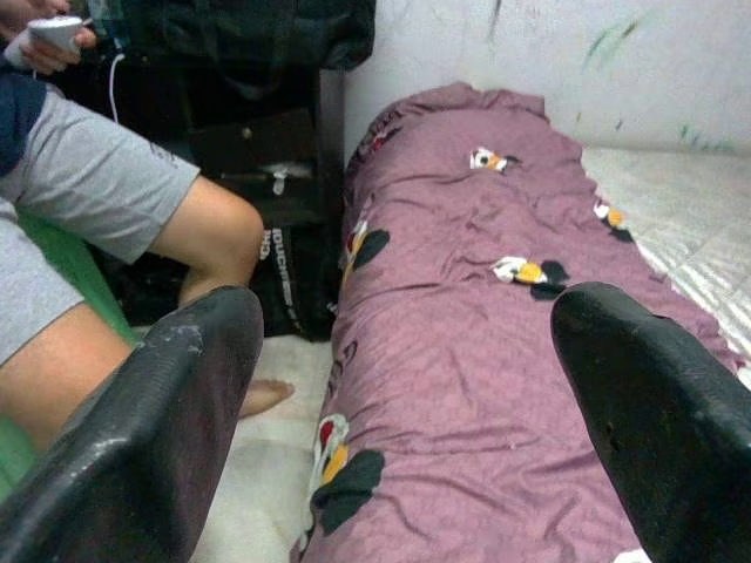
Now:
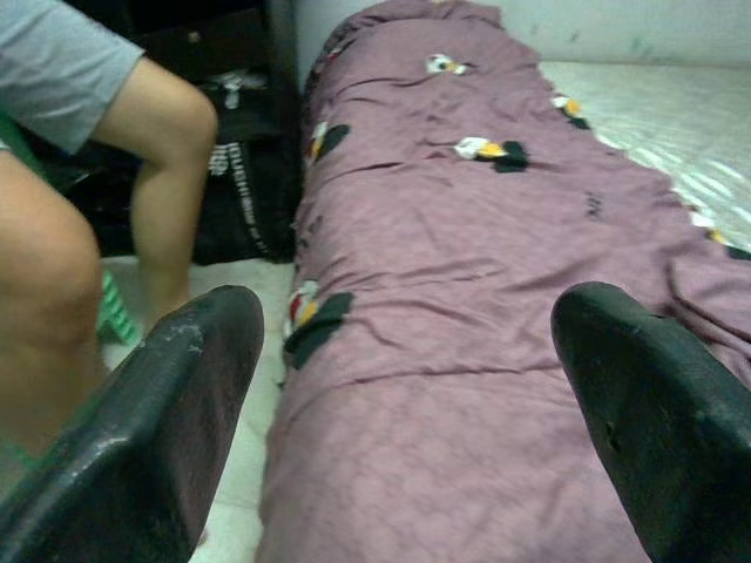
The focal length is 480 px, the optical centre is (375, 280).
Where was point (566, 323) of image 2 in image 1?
on the gripper
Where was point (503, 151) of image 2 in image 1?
[541, 275]
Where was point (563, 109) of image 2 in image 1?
[605, 220]
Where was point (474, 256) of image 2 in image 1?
[506, 422]
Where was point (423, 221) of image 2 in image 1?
[456, 364]
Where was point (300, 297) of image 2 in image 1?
[332, 427]
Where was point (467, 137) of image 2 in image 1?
[505, 256]
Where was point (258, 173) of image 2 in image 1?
[299, 257]
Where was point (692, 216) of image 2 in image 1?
[739, 370]
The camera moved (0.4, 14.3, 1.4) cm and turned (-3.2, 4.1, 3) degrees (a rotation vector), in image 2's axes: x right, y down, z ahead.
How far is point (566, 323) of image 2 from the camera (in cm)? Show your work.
In image 1: it moves with the camera, so can't triangulate
Estimated depth ≈ 9.6 cm
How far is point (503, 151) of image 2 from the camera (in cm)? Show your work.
In image 1: (541, 275)
Lens distortion: small
With the camera's turn undone = (541, 275) rotated by (3.2, -4.1, -3) degrees = (503, 241)
Shift in y = 241 - 151 = 90 px
Pixels from centre = 241 - 280 = -39 px
Depth = (focal length · move down - pixels from centre · move ahead) / shift = (480 · 14.3 - (-39) · 1.4) / 90 = (6864 - (-54.6)) / 90 = 6918.6 / 90 = 76.9 cm
